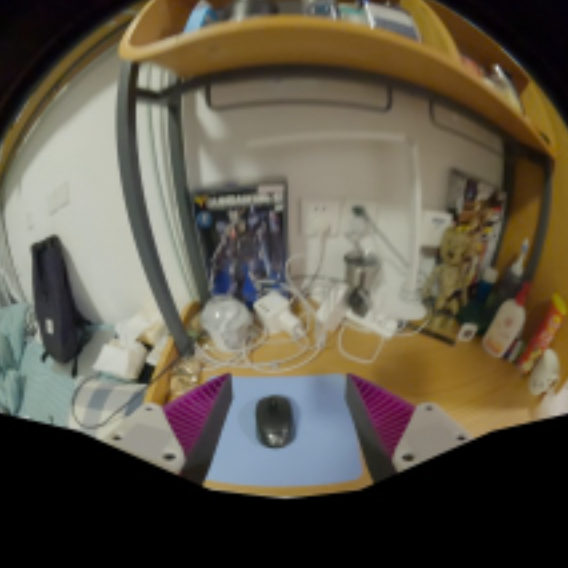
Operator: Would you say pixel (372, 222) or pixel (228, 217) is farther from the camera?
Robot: pixel (372, 222)
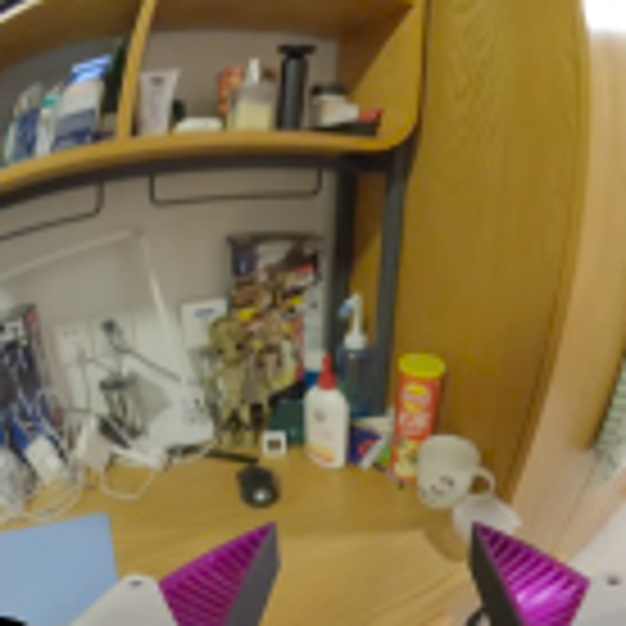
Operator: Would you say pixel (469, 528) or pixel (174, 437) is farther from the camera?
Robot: pixel (174, 437)
